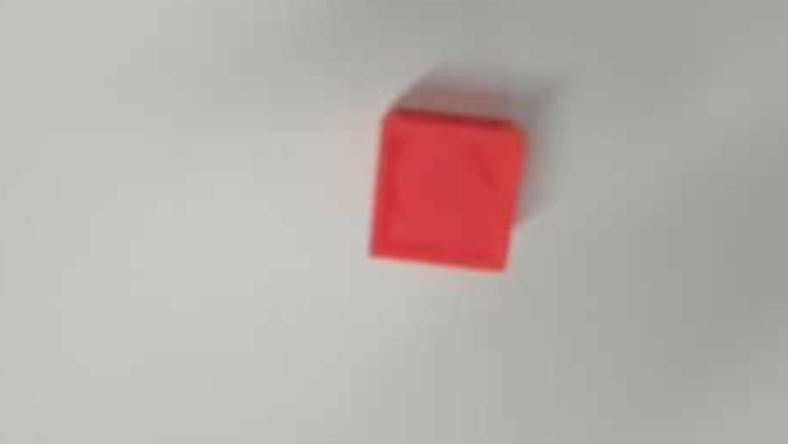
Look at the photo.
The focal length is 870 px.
Does a 4.5 inches opening suffice to grasp the red cube across its width? Answer yes or no. Answer: Yes
In this picture, how far from the camera is the red cube (inches)? Answer: 12.9
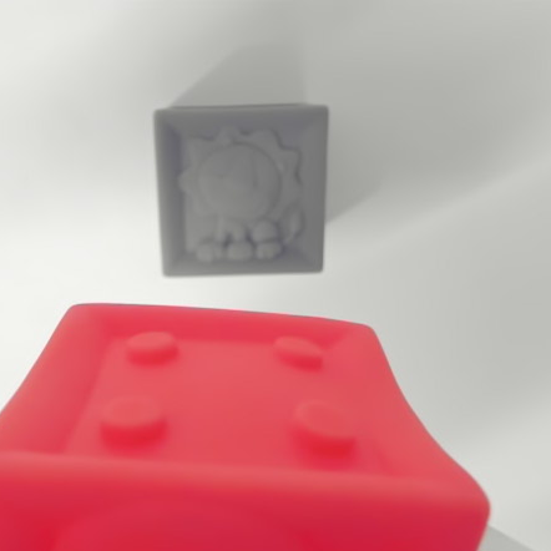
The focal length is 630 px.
Does a 1.7 inches opening suffice to grasp the grey cube @ [242, 168] across its width? Answer yes or no. Answer: No
In this picture, how far from the camera is the red cube @ [181, 451] (inches)? Answer: 2.7
